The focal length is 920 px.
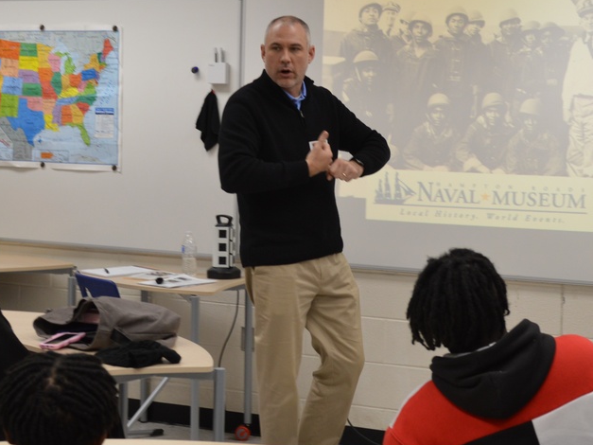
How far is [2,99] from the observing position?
17.0 feet

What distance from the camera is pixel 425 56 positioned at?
4.33 meters

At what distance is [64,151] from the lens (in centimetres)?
508

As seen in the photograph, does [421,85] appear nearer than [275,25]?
No

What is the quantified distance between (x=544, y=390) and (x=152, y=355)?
1.47m

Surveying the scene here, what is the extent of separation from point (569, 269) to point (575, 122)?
66 cm

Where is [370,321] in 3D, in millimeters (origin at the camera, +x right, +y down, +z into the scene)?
(365, 488, 4534)

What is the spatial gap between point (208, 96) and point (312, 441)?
6.57 feet

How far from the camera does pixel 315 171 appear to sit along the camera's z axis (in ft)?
10.4

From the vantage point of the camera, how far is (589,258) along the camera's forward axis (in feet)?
13.5

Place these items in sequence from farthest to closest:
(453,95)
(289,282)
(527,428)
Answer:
(453,95) > (289,282) > (527,428)

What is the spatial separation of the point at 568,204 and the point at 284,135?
1.51 meters

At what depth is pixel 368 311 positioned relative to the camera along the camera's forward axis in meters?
4.53

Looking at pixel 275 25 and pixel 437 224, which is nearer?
pixel 275 25

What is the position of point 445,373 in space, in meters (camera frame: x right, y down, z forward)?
(0.29, 0.30, 1.80)

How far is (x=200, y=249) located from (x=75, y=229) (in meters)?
0.77

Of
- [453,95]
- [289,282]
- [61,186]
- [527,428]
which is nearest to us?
[527,428]

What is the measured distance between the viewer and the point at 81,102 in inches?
198

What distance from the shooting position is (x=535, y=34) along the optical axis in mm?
4158

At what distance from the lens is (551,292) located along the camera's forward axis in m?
4.21

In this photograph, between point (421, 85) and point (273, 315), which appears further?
point (421, 85)

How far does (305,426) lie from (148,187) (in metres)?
1.94

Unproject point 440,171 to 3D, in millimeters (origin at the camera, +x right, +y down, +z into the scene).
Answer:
(679, -239, 4333)
